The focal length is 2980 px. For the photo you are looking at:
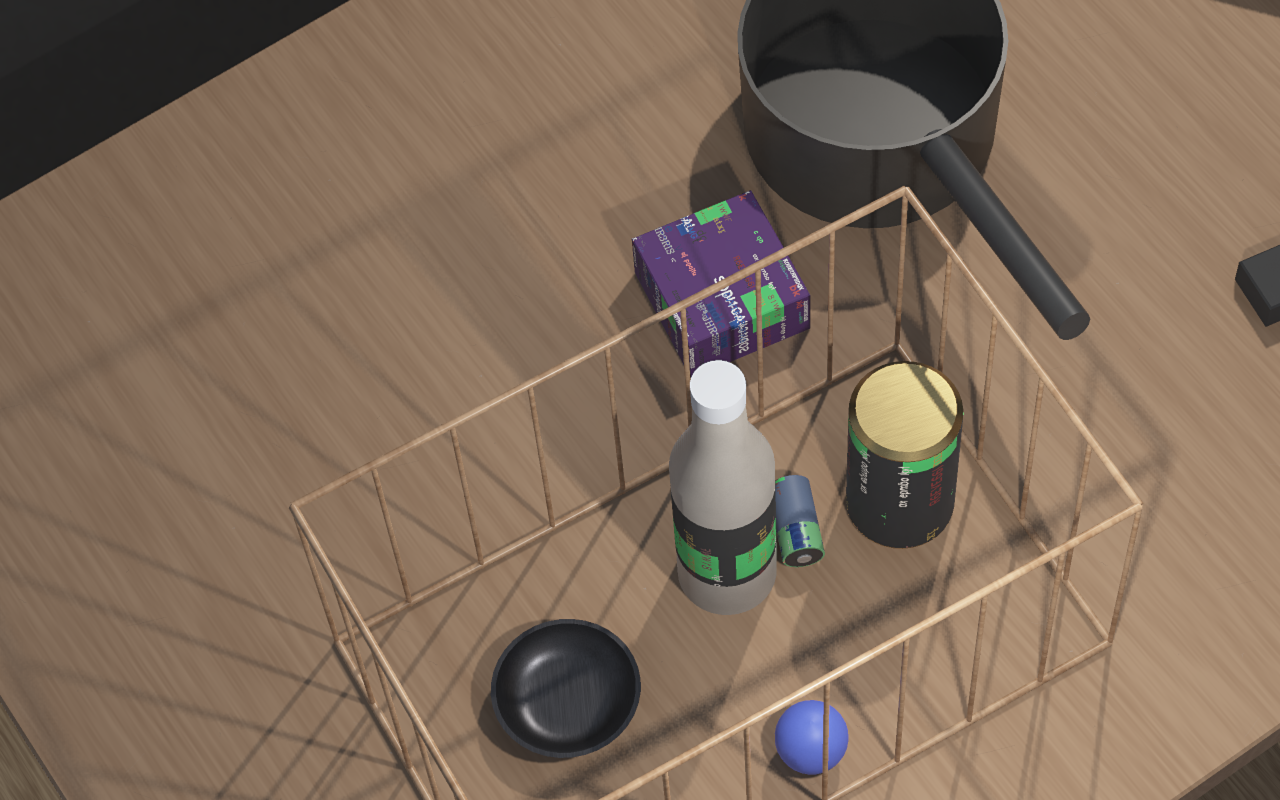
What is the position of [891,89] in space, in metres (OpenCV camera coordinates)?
(0.166, -0.205, 1.966)

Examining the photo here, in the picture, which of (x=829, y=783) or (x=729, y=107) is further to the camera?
(x=729, y=107)

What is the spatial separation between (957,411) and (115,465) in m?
0.532

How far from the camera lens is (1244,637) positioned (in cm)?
177.0

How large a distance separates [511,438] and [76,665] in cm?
29.9

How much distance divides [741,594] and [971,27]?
42.6 centimetres

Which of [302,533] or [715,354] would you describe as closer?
[302,533]

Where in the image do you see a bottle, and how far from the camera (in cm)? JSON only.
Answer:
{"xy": [723, 497], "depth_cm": 166.5}

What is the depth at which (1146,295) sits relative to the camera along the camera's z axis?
1886 mm

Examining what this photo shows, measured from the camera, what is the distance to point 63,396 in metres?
1.888

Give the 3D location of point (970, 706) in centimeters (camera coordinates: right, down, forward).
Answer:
(19.1, 17.7, 172.6)

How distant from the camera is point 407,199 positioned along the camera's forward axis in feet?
6.387

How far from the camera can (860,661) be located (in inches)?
61.97

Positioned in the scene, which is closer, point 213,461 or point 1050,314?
point 1050,314

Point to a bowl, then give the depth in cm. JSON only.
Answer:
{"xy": [565, 688], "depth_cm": 177.0}

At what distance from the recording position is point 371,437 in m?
1.863

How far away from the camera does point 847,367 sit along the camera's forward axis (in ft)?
6.118

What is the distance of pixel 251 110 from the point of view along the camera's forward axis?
1987 mm

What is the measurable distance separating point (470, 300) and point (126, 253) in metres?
0.229
